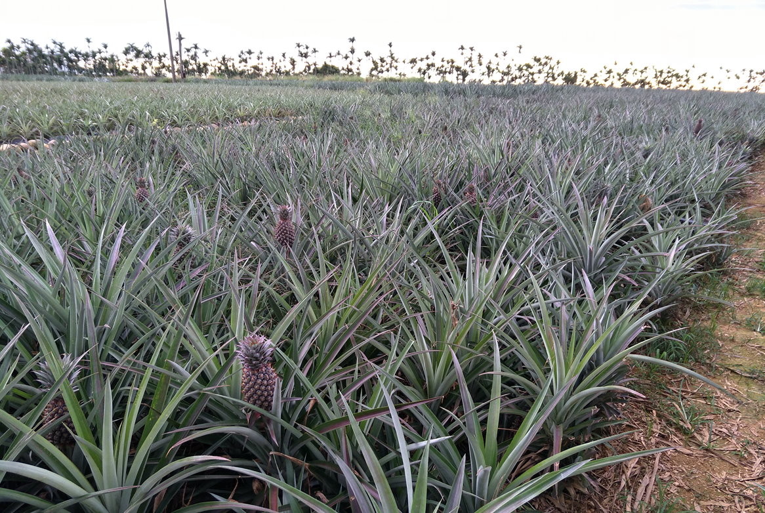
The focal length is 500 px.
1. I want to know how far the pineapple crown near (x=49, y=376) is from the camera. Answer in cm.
I'd say 112.1 cm.
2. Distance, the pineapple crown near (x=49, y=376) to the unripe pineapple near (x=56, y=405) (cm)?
I'd say 7.3 cm.
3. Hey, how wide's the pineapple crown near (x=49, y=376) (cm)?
Around 9.9 cm across.
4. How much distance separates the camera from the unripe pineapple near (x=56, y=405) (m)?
About 1.143 m from the camera.
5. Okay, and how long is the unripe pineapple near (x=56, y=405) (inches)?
Probably 8.3 in.
